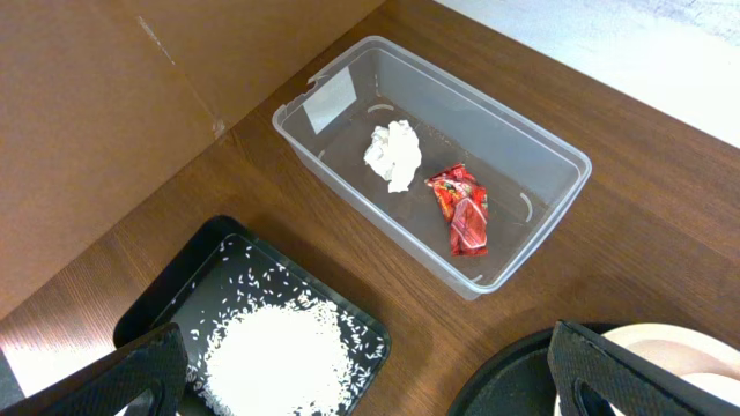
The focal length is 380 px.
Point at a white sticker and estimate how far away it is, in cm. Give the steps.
Position in the image: (335, 96)
Endpoints: (308, 120), (352, 81)
Apparent size = √((352 − 308)² + (120 − 81)²) = 59 px
Real size ≈ 8.0 cm
Depth = focal length × real size ÷ apparent size = 380 × 8.0 ÷ 59 = 51.5 cm
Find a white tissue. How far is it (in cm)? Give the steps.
Position in the image: (391, 154)
Endpoints: (366, 162), (420, 152)
Apparent size = √((420 − 366)² + (162 − 152)²) = 55 px
Real size ≈ 7.4 cm
Depth = focal length × real size ÷ apparent size = 380 × 7.4 ÷ 55 = 51.1 cm
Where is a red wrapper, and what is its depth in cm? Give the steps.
Position in the image: (460, 194)
Endpoints: (449, 168), (480, 254)
Apparent size = √((480 − 449)² + (254 − 168)²) = 91 px
Real size ≈ 11.2 cm
Depth = focal length × real size ÷ apparent size = 380 × 11.2 ÷ 91 = 46.8 cm
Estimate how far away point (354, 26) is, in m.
0.64
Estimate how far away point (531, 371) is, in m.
0.39
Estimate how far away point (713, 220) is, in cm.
44.2
